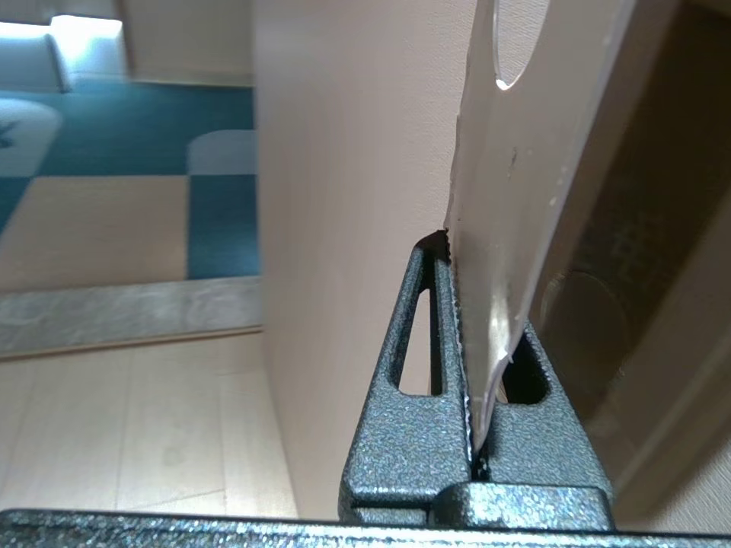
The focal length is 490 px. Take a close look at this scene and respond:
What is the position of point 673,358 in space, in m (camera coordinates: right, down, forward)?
(0.075, 0.020, 0.114)

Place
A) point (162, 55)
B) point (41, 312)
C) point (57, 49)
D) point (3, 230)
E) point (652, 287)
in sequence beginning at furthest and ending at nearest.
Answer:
1. point (162, 55)
2. point (57, 49)
3. point (3, 230)
4. point (41, 312)
5. point (652, 287)

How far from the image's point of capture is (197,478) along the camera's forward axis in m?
1.019

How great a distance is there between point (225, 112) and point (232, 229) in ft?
3.373

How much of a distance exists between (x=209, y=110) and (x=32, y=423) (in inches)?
69.13

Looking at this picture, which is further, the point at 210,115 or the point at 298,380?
the point at 210,115

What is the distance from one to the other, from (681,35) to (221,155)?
7.101 ft

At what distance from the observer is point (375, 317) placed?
384mm

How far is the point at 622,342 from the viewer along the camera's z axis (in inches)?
5.04

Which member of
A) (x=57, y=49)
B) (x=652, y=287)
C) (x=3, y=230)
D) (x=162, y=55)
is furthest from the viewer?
(x=162, y=55)

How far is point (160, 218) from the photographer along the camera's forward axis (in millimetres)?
1717

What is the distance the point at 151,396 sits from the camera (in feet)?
3.842

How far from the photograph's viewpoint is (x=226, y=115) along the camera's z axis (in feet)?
7.995

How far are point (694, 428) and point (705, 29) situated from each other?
0.092m

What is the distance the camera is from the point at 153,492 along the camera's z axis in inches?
39.26

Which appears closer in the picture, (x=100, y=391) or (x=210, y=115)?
(x=100, y=391)

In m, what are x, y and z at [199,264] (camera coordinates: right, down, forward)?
(-0.496, -0.028, 1.539)

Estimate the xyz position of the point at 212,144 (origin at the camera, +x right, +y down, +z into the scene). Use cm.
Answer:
(-65.1, -55.7, 218.7)

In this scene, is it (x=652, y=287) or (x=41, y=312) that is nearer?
(x=652, y=287)

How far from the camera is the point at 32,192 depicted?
178.8 cm

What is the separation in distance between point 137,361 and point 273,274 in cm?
54.1

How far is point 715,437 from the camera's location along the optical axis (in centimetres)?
11.6

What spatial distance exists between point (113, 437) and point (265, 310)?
40.8cm
